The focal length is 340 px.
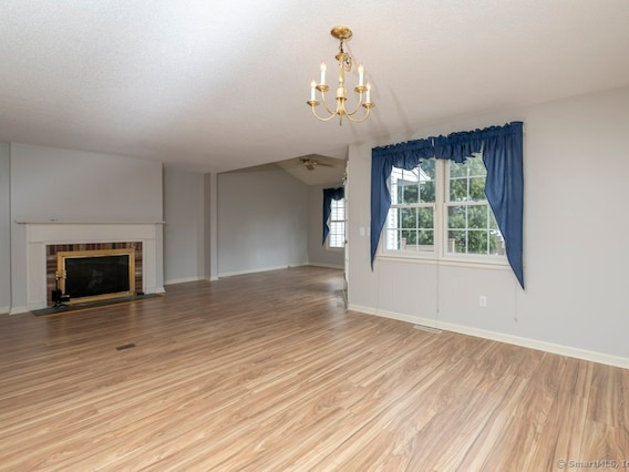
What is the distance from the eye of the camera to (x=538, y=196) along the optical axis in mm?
3491

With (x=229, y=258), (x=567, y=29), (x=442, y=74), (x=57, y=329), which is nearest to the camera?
(x=567, y=29)

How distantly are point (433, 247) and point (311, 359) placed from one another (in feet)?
7.07

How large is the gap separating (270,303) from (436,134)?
3531 mm

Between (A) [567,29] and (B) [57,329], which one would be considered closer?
(A) [567,29]

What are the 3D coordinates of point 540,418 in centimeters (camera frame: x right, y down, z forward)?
(149, 120, 222)

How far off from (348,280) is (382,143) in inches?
82.2

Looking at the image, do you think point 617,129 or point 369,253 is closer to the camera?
point 617,129

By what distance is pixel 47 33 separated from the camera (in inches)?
87.4

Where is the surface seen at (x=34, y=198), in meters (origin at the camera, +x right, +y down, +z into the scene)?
(-4.28, -0.57, 5.28)

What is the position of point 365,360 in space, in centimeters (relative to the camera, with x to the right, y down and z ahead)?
(48, 117, 320)

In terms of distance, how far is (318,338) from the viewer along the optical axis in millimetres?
3845

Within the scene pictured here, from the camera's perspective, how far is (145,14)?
2.02 m

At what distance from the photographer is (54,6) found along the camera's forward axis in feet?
6.39

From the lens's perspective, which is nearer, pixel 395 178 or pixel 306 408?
pixel 306 408

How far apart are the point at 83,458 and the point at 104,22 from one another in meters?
2.51

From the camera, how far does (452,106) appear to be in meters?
3.56

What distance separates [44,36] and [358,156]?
3.69 meters

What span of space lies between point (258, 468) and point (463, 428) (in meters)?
1.27

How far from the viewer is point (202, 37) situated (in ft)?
7.34

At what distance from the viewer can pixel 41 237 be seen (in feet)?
17.2

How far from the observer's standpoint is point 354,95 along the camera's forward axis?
329 cm

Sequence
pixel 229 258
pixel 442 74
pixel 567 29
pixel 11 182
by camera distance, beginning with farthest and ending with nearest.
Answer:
pixel 229 258 → pixel 11 182 → pixel 442 74 → pixel 567 29
